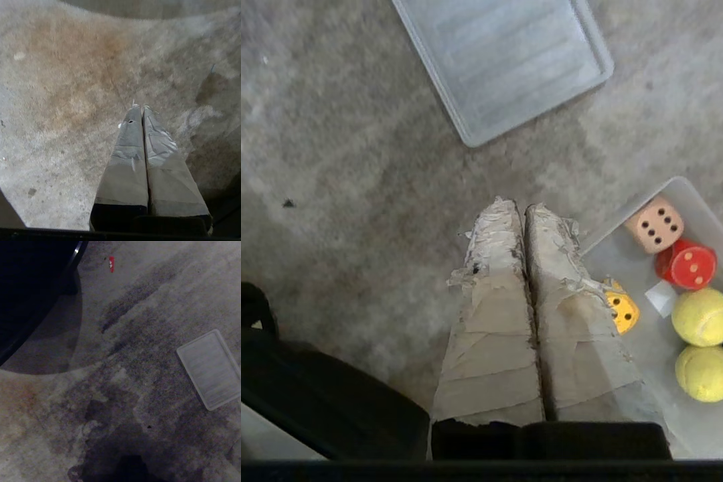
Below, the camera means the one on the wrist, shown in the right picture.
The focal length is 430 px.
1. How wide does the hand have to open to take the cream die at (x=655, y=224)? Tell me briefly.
5.1 cm wide.
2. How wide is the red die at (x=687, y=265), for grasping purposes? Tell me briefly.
Something like 6.1 cm.
